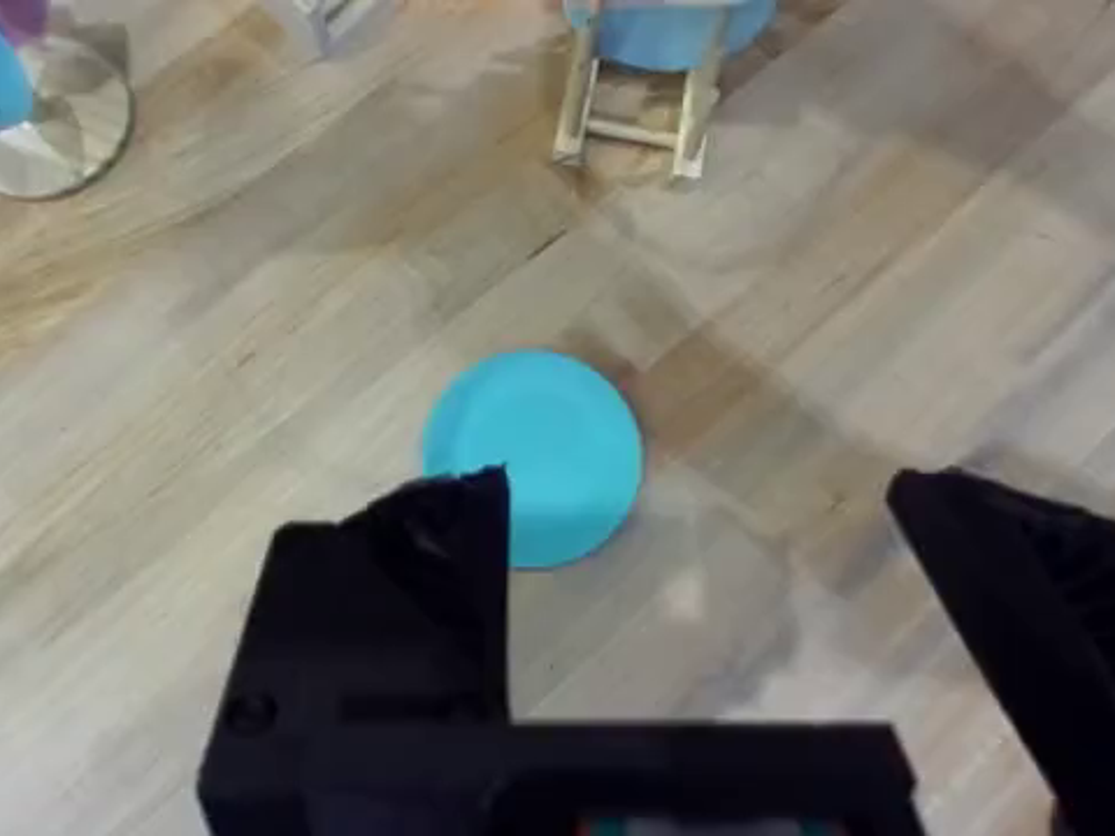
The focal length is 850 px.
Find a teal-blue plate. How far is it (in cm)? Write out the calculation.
Pixel: (533, 456)
Endpoints: (459, 372), (617, 529)
Apparent size = sqrt((617 - 459)^2 + (529 - 372)^2) = 223 px
Physical size: about 11.7 cm
Depth = focal length * physical size / apparent size = 850 * 11.7 / 223 = 44.6 cm
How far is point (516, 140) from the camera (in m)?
0.489
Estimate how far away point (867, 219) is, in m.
0.484
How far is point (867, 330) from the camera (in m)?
0.469
